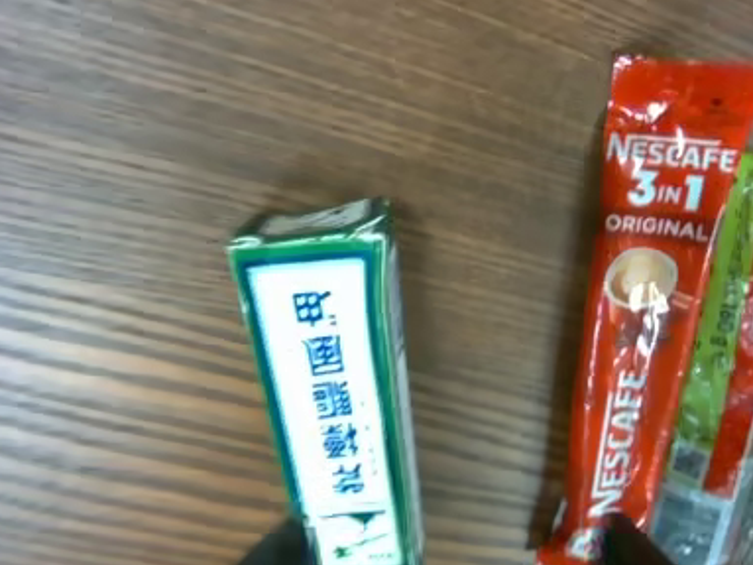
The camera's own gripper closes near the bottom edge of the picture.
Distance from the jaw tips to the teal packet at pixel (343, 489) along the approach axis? 0.040m
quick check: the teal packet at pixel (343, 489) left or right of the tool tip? left
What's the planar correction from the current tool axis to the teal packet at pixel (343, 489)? left: 0.025m and down: 0.023m
